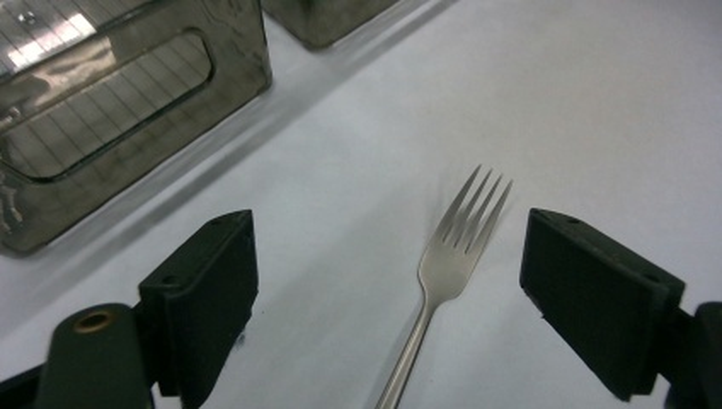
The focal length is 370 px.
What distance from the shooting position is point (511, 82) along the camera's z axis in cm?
22.3

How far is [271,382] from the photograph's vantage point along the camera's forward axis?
149 mm

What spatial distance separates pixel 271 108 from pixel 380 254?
0.328 feet

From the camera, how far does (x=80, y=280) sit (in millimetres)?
159

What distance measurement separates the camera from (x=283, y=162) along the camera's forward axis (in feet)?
0.623

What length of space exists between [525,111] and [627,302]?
0.171m

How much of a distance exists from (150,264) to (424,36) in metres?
0.201

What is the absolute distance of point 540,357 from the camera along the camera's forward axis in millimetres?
161

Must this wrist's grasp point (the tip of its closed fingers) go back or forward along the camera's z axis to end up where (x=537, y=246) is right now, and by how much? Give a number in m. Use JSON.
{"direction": "back", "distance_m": 0.021}

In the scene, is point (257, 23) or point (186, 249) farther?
point (257, 23)

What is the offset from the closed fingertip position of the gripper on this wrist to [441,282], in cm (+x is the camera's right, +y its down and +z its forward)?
(2.8, 2.8, 5.8)

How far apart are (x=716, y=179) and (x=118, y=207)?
0.316m

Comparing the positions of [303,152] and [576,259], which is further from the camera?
[303,152]

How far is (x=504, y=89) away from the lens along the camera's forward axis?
221mm

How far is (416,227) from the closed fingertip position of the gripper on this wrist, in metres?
0.070

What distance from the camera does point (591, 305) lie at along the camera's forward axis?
0.076 metres

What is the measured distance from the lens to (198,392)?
0.070m

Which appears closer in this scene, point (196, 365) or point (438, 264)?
point (196, 365)

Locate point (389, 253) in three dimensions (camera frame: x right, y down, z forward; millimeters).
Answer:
(13, 23, 175)

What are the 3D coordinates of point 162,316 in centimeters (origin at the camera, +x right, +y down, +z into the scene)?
(-3.4, 1.9, 6.4)

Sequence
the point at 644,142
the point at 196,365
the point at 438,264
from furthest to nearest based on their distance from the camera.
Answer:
the point at 644,142
the point at 438,264
the point at 196,365

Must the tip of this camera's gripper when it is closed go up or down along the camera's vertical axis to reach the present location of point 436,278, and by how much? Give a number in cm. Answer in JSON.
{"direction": "down", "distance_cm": 2.7}

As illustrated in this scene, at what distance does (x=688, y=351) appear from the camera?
6.1cm

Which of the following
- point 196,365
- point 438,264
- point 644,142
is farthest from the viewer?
point 644,142

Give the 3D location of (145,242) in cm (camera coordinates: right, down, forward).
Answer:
(-9.8, 1.7, 16.7)

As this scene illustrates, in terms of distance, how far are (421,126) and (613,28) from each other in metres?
0.166

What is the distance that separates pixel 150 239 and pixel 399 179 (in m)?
0.122
